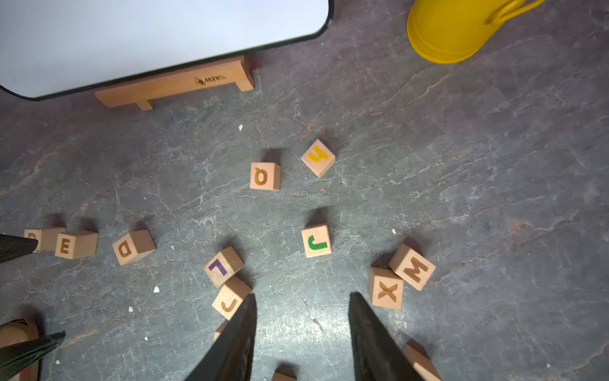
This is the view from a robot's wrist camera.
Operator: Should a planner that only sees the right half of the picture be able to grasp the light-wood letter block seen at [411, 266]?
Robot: yes
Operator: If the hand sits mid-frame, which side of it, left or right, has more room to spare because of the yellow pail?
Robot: left
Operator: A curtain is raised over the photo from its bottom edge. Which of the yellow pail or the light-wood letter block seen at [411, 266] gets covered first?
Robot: the light-wood letter block
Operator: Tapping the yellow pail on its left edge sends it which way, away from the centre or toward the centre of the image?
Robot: away from the centre
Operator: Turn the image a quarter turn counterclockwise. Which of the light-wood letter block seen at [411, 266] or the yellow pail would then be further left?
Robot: the yellow pail
